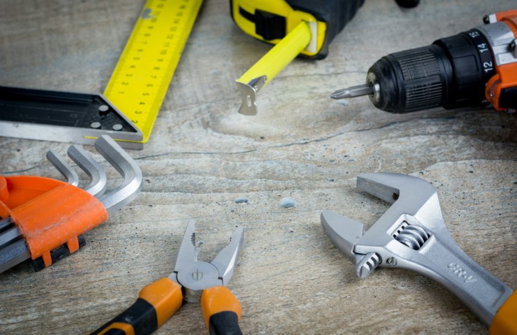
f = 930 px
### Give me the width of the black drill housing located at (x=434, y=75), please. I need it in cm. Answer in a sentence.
From the image, the width of the black drill housing located at (x=434, y=75) is estimated at 4.5 cm.

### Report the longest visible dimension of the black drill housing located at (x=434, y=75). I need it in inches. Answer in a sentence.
End to end, the black drill housing located at (x=434, y=75) spans about 3.5 in.

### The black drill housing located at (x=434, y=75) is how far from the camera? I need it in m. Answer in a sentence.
The camera is separated from the black drill housing located at (x=434, y=75) by 0.662 m.

